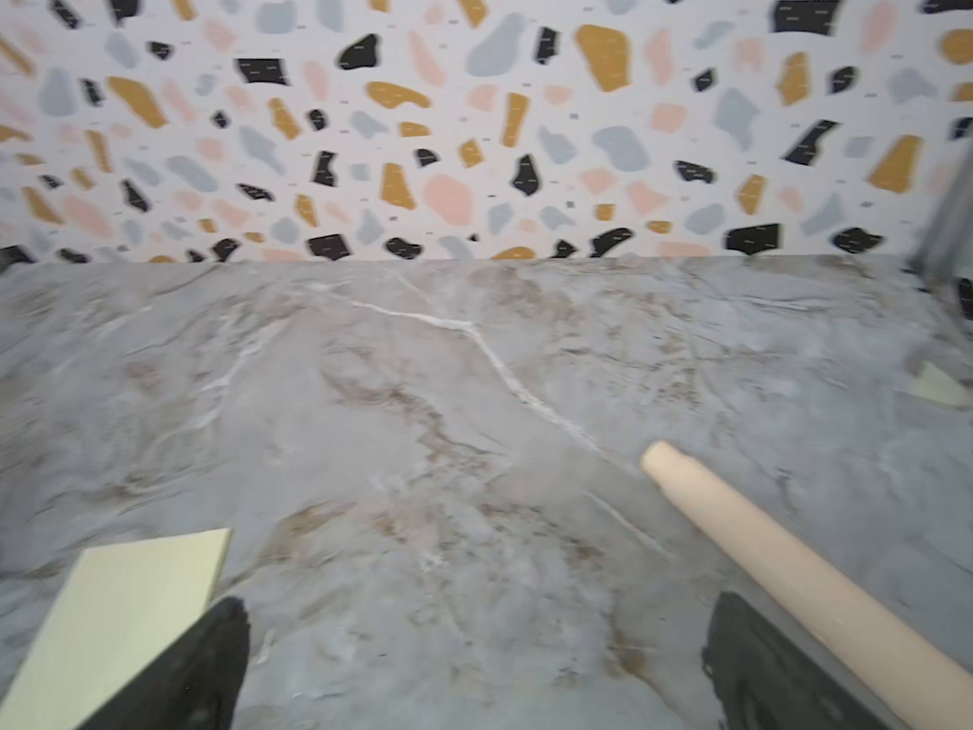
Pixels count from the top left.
I need to line up with the wooden rod at 826,590. How far sideways? A rough figure will do. 18 cm right.
The wooden rod at 826,590: how far in front of the fingers, along the direction the hand points? A rough figure will do. 10 cm.
